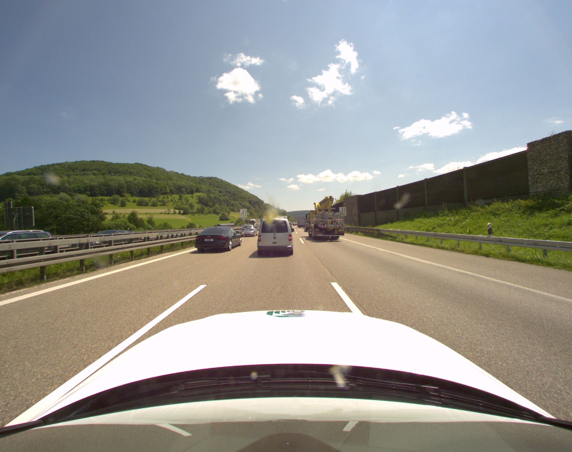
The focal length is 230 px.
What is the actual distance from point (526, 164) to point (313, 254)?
1510 cm

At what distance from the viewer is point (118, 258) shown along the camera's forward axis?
33.8ft

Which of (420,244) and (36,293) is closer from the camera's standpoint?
(36,293)

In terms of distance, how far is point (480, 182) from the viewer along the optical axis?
1835 centimetres

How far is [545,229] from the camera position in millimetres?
11363

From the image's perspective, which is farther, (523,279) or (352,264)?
(352,264)

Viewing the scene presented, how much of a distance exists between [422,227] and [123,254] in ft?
73.1

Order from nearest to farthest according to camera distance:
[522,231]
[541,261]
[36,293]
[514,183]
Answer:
[36,293]
[541,261]
[522,231]
[514,183]

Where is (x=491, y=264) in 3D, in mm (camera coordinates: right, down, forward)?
(6913, 1296, 8037)

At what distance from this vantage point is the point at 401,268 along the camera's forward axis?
7.69 m

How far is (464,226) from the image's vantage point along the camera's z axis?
16925mm

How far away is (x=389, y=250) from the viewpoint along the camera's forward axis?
12363mm

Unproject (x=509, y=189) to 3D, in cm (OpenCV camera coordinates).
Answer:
(1520, -247, 1619)

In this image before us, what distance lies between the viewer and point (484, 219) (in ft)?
51.1

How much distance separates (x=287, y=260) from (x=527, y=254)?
29.6ft

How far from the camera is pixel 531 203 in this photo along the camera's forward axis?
1321 cm

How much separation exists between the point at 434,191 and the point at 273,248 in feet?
67.2

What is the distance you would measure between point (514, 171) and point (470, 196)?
12.5ft

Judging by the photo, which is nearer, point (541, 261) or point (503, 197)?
point (541, 261)

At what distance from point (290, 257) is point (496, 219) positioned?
13.6 metres

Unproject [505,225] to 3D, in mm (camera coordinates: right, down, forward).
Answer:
(12577, -58, 13649)

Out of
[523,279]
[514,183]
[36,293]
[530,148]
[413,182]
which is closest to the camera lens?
[36,293]

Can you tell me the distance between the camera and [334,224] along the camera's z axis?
65.2ft
